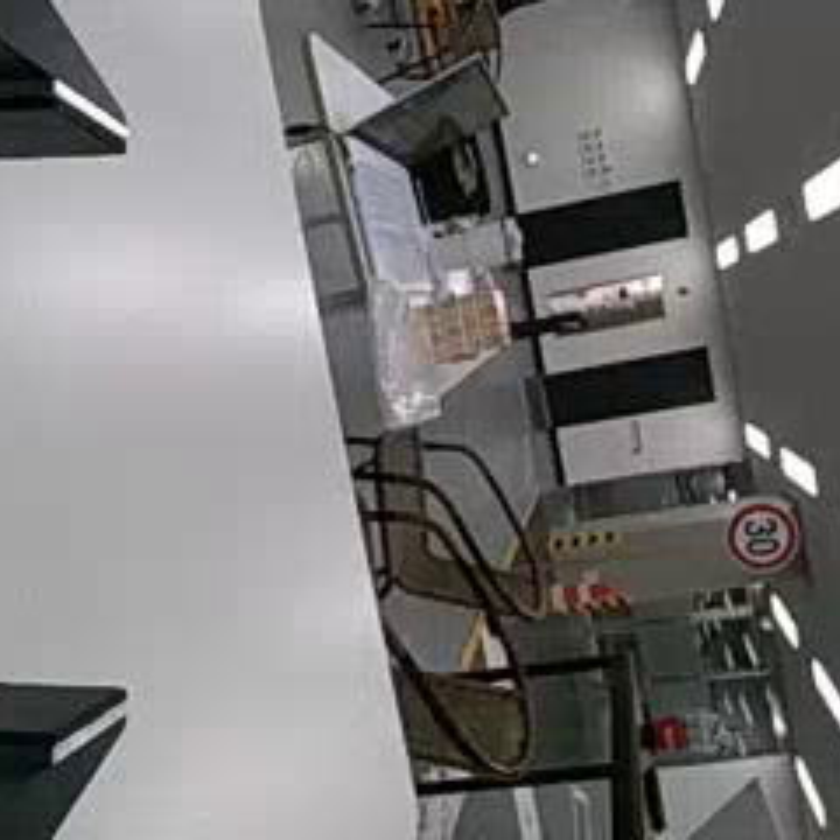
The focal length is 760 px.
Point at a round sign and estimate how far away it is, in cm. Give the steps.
Pixel: (761, 523)
Opposite edges: (764, 498), (764, 572)
Size in the image = 572 − 498 = 74 px
Physical size ≈ 46.5 cm
Depth = focal length × physical size / size in the image = 760 × 46.5 / 74 = 477.6 cm
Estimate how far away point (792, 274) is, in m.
6.50
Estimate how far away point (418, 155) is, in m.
1.44
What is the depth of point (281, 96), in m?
3.04
